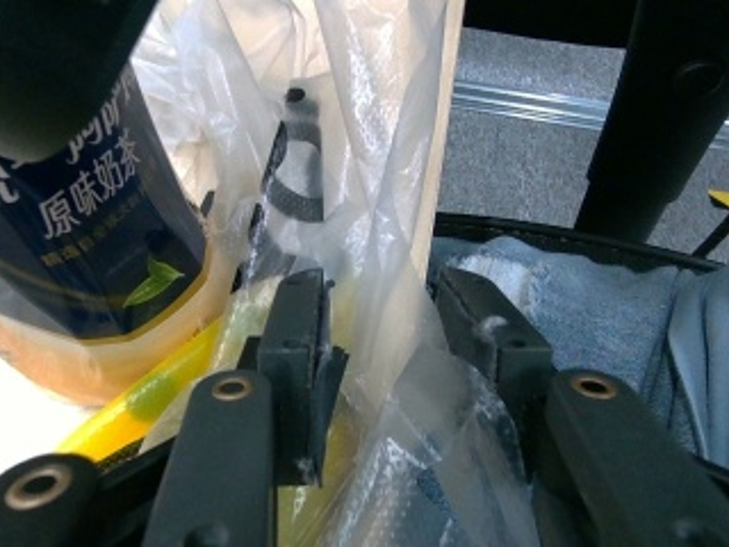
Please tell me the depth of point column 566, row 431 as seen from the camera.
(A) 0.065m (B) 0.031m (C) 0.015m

A

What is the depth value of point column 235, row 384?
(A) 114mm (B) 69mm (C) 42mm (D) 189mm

B

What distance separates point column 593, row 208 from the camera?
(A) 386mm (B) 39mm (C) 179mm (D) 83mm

A

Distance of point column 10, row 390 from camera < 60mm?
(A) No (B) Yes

A

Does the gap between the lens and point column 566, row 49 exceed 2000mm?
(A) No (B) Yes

A

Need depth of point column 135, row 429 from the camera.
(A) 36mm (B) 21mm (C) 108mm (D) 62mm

C

